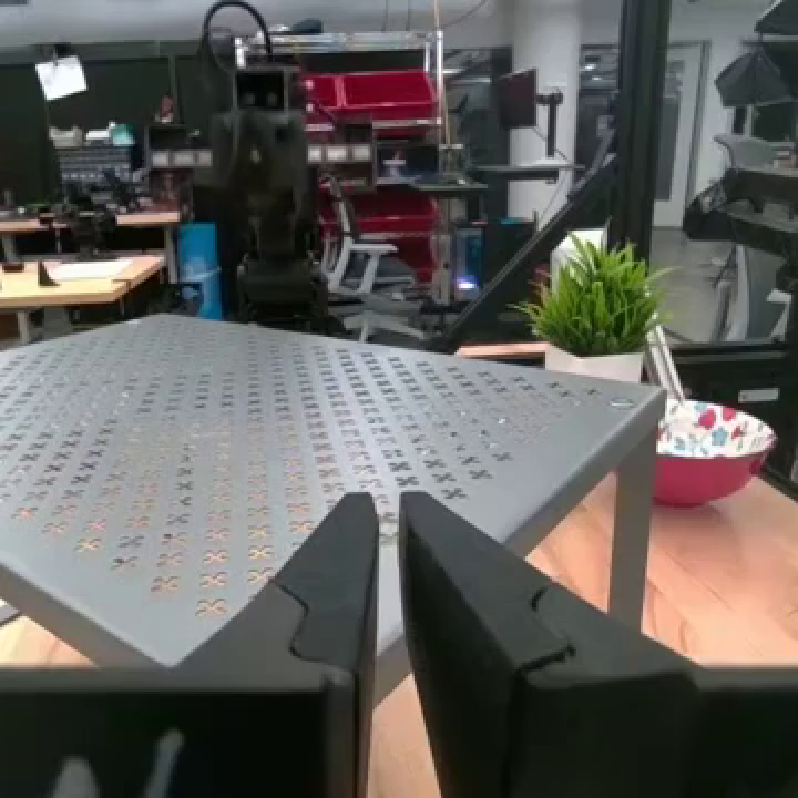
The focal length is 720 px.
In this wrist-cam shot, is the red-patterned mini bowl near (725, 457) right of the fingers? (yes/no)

Yes

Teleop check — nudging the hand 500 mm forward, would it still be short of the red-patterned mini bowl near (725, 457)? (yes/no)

No

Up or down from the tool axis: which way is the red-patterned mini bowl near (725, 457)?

Down

